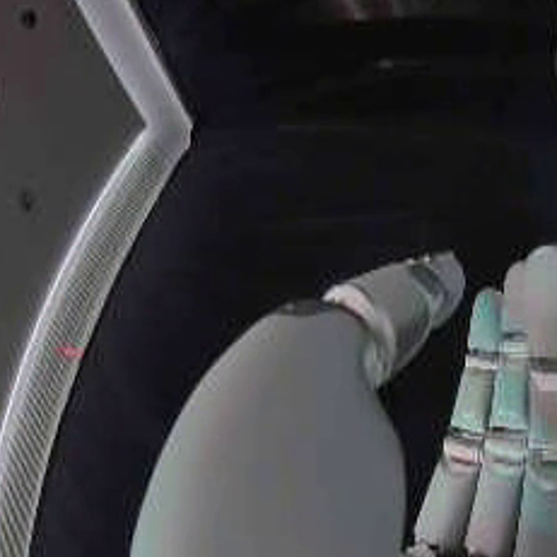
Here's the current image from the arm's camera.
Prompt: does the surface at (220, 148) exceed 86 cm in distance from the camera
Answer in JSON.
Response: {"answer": true}

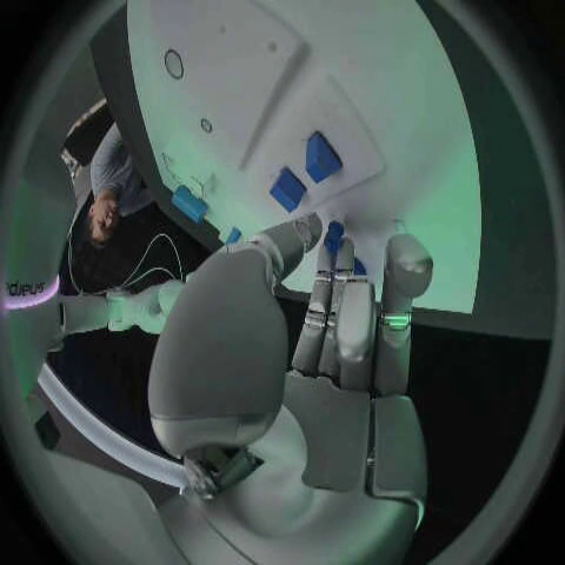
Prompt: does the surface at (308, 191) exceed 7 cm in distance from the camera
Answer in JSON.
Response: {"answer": true}

